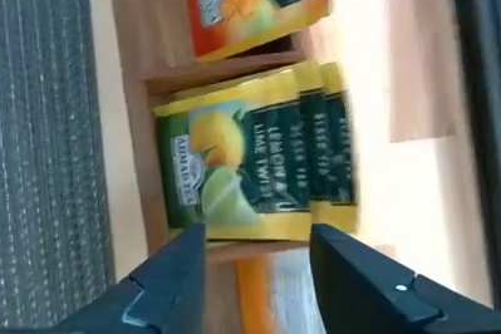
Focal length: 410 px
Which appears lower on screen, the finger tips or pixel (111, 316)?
In the picture, pixel (111, 316) appears lower than the finger tips.
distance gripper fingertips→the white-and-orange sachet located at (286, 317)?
3.6 inches, roughly.
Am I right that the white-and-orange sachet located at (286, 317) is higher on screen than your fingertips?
No.
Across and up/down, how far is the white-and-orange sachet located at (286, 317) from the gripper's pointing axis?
Go 0.7 inches right and 2.7 inches down.
